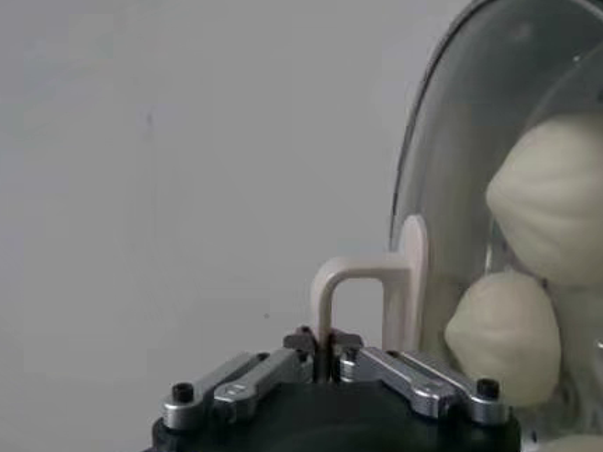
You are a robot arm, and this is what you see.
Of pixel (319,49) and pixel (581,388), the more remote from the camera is pixel (319,49).
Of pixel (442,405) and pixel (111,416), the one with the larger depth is pixel (111,416).
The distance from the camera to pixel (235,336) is 543 mm.
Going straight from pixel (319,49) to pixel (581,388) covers 418 mm.
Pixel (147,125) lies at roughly 519 mm from the camera.
